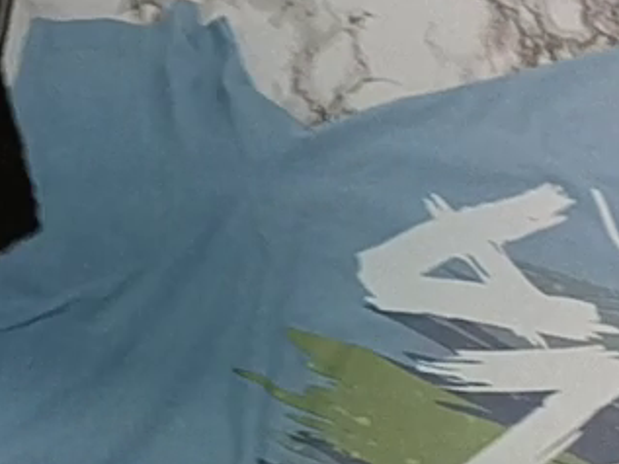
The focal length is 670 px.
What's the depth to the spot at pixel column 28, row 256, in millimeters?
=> 308 mm
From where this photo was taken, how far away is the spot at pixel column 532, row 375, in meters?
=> 0.291 m
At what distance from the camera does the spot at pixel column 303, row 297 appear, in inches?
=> 11.9 in
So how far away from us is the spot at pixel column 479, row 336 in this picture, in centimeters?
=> 29.9 cm
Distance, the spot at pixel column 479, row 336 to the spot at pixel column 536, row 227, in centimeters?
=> 6.6 cm
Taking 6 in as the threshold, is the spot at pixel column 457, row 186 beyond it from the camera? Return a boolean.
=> true
